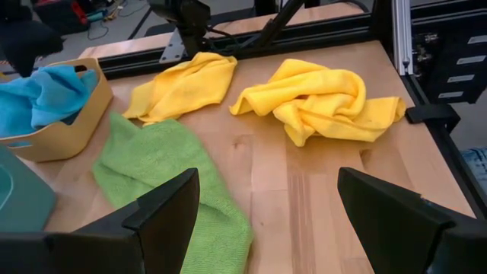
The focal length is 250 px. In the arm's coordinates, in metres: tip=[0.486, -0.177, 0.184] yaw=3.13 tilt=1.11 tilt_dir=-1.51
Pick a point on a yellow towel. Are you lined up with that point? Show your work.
Yellow towel: at (312, 94)
Going straight down, the gripper lands: below the picture
Error right in the picture: about 0.063 m
Error up in the picture: about 0.217 m
Picture right, in the arm's axes = (cos(yaw), sin(yaw)) = (cos(3.13), sin(3.13)) = (-1.000, 0.012)
Picture up, in the arm's axes = (-sin(yaw), cos(yaw)) = (-0.012, -1.000)
Move = error right * picture right + error up * picture up = 0.063 * (-1.000, 0.012) + 0.217 * (-0.012, -1.000) = (-0.066, -0.216) m
New position = tip + move = (0.486, -0.177) + (-0.066, -0.216) = (0.420, -0.393) m
Distance to move = sqrt((-0.066)^2 + (-0.216)^2) = 0.226 m
Lined up (within 0.02 m)? 0.226 >= 0.02, so no
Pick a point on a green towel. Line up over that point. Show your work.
Green towel: at (149, 153)
Going straight down, the gripper lands: below the picture
Error right in the picture: about -0.183 m
Error up in the picture: about 0.178 m
Picture right, in the arm's axes = (cos(yaw), sin(yaw)) = (cos(3.13), sin(3.13)) = (-1.000, 0.012)
Picture up, in the arm's axes = (-sin(yaw), cos(yaw)) = (-0.012, -1.000)
Move = error right * picture right + error up * picture up = -0.183 * (-1.000, 0.012) + 0.178 * (-0.012, -1.000) = (0.181, -0.180) m
New position = tip + move = (0.486, -0.177) + (0.181, -0.180) = (0.667, -0.357) m
Distance to move = sqrt(0.181^2 + (-0.180)^2) = 0.255 m
Lined up to begin with (within 0.02 m)? 0.255 >= 0.02, so no
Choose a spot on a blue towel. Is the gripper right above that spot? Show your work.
Blue towel: at (44, 98)
Going straight down, the gripper lands: below the picture
Error right in the picture: about -0.345 m
Error up in the picture: about 0.250 m
Picture right, in the arm's axes = (cos(yaw), sin(yaw)) = (cos(3.13), sin(3.13)) = (-1.000, 0.012)
Picture up, in the arm's axes = (-sin(yaw), cos(yaw)) = (-0.012, -1.000)
Move = error right * picture right + error up * picture up = -0.345 * (-1.000, 0.012) + 0.250 * (-0.012, -1.000) = (0.342, -0.254) m
New position = tip + move = (0.486, -0.177) + (0.342, -0.254) = (0.828, -0.431) m
Distance to move = sqrt(0.342^2 + (-0.254)^2) = 0.426 m
Lined up (within 0.02 m)? 0.426 >= 0.02, so no
